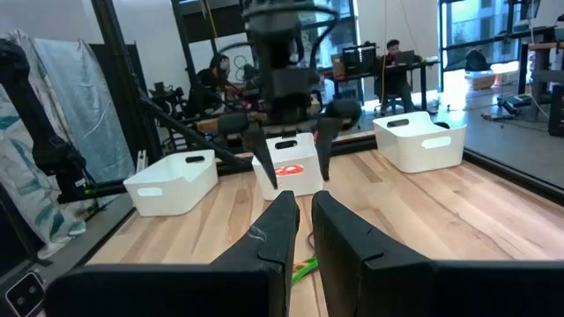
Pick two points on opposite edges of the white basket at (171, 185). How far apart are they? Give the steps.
True size ≈ 19.5 cm
Edge pixels: (135, 205), (215, 164)
Size in pixels = sqrt((215 - 135)^2 + (205 - 164)^2) = 90 px
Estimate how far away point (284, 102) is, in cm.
35.1
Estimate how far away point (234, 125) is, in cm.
35.7
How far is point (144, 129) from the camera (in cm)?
74.0
